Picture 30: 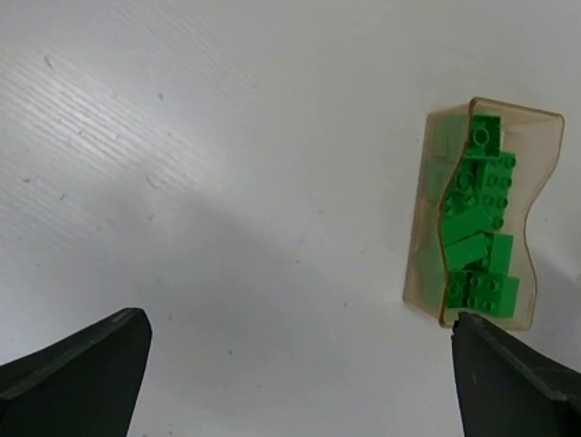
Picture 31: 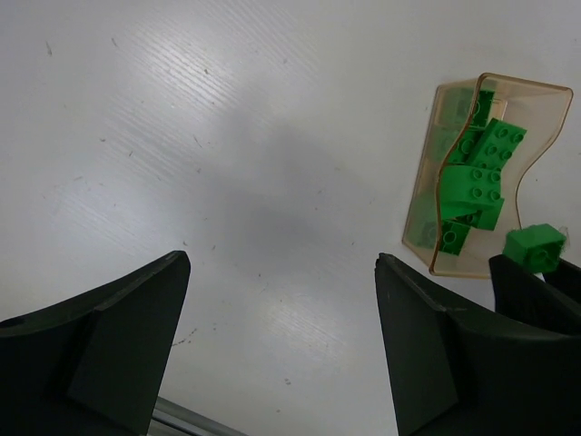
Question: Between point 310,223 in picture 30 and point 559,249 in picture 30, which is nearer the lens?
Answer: point 310,223 in picture 30

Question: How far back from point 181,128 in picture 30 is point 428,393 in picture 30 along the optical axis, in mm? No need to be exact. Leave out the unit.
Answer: 69

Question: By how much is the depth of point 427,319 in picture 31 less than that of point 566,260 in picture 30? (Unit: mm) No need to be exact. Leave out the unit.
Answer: 391

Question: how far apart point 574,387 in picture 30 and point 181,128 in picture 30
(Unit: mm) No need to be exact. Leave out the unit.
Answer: 330

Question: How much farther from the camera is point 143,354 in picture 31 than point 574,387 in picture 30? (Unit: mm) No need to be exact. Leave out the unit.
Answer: 23

